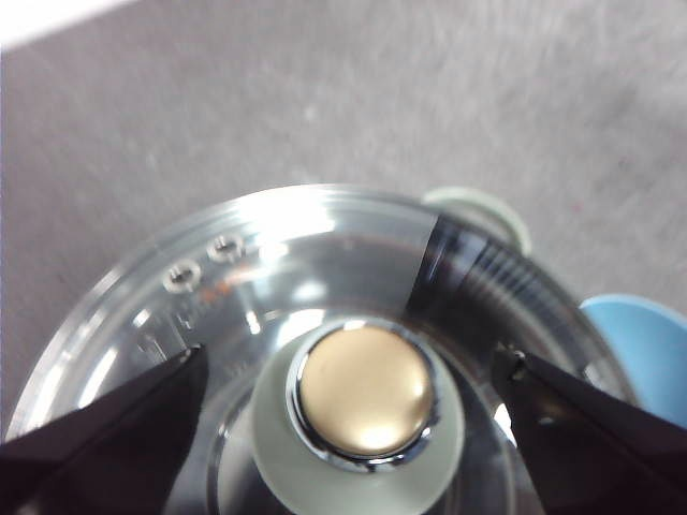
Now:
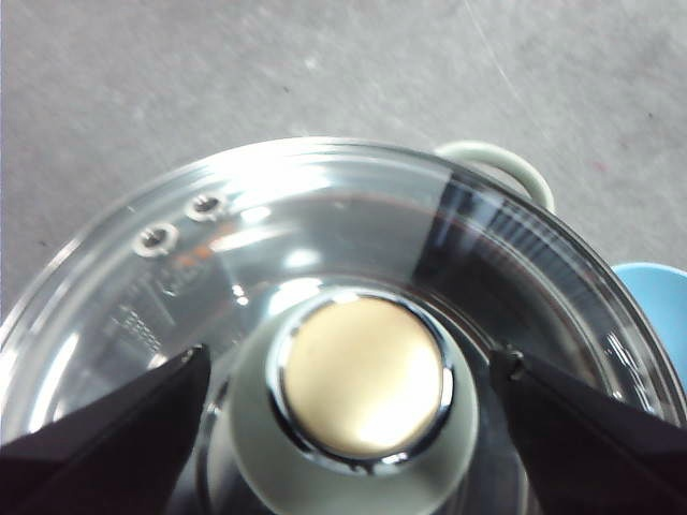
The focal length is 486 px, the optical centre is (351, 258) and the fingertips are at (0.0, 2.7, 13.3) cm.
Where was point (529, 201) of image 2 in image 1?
[509, 243]
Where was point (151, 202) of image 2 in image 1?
[176, 242]
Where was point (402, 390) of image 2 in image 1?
[398, 402]
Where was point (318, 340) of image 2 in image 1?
[328, 360]
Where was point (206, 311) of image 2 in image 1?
[220, 339]
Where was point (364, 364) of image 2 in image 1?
[367, 380]
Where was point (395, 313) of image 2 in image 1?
[392, 339]
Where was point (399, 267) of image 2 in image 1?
[394, 301]
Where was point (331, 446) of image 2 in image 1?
[339, 447]
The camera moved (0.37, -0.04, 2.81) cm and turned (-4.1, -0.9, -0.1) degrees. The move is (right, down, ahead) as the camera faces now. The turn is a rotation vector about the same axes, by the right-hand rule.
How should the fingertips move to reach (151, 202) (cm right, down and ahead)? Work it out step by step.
Match in image 1: (176, 242)
Lens distortion: small
Corrected for the turn = (176, 242) rotated by (4.1, 0.9, 0.1) degrees = (184, 207)
Disparity in x = 184 - 151 = 33 px
Pixels from centre = 184 - 351 = -167 px
Depth = (focal length · move right - pixels from centre · move ahead) / disparity = (486 · 0.37 - (-167) · 2.81) / 33 = (179.82 - (-469.27)) / 33 = 649.09 / 33 = 19.7 cm
Right of the camera = (x - centre x) · depth / focal length = (151 - 351) · 19.7 / 486 = -8.1 cm
Down from the camera = (y - centre y) · depth / focal length = (202 - 258) · 19.7 / 486 = -2.3 cm
From the fingertips = (right, down, depth) - fingertips = (-8.1, -2.3, 19.7) - (0.0, 2.7, 13.3) = (-8.1, -5.0, 6.4) cm
Would the fingertips close on that exact spot? no
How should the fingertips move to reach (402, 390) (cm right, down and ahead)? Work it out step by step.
Match in image 1: (398, 402)
Lens distortion: small
Corrected for the turn = (398, 402) rotated by (4.1, 0.9, 0.1) degrees = (405, 365)
Disparity in y = 365 - 390 = -25 px
Pixels from centre = 365 - 258 = 107 px
Depth = (focal length · move down - pixels from centre · move ahead) / disparity = (486 · (-0.04) - 107 · 2.81) / (-25) = (-19.44 - 300.67) / (-25) = -320.11 / (-25) = 12.8 cm
Right of the camera = (x - centre x) · depth / focal length = (402 - 351) · 12.8 / 486 = 1.3 cm
Down from the camera = (y - centre y) · depth / focal length = (390 - 258) · 12.8 / 486 = 3.5 cm
From the fingertips = (right, down, depth) - fingertips = (1.3, 3.5, 12.8) - (0.0, 2.7, 13.3) = (1.3, 0.8, -0.5) cm
Would the fingertips close on that exact spot? yes
